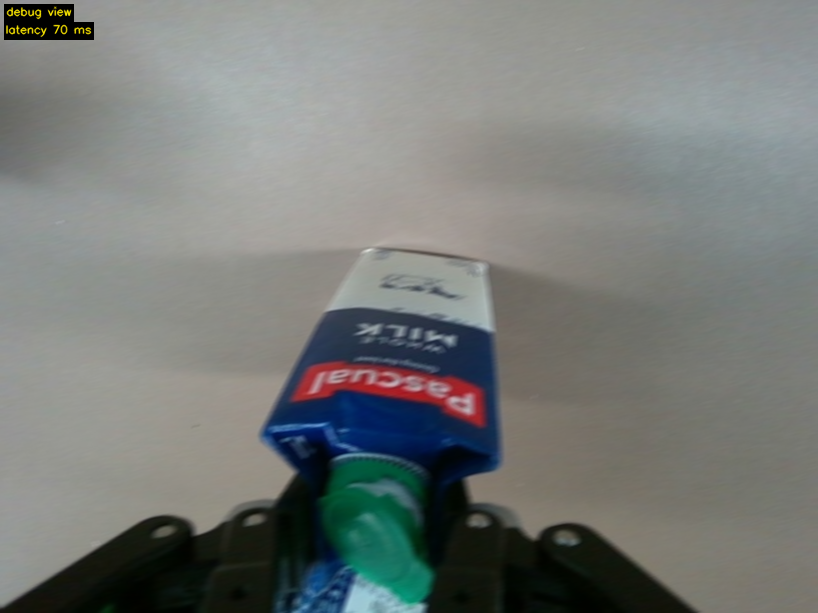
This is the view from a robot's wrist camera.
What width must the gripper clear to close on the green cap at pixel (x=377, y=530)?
2.7 cm
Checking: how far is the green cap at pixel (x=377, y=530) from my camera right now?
12.4 cm
